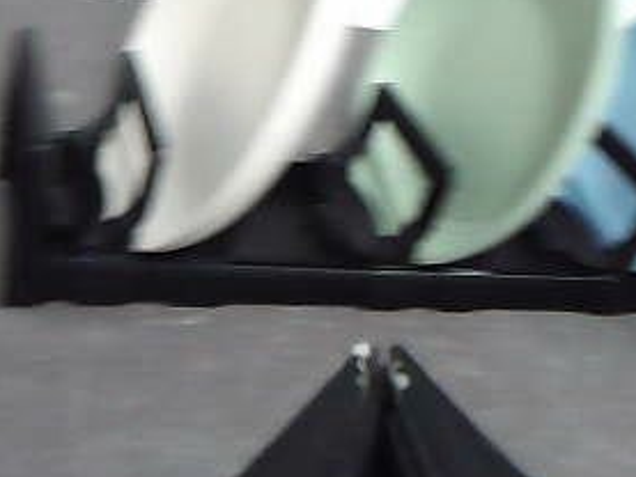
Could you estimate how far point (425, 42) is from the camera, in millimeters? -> Approximately 599 millimeters.
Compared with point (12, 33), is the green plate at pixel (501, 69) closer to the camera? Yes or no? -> Yes.
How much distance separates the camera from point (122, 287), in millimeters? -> Approximately 476 millimeters.
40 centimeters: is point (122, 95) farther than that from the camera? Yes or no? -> Yes.
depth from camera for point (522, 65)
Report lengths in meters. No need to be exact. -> Approximately 0.54 meters.
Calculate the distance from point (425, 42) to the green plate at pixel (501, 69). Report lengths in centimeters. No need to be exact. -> Approximately 6 centimeters.
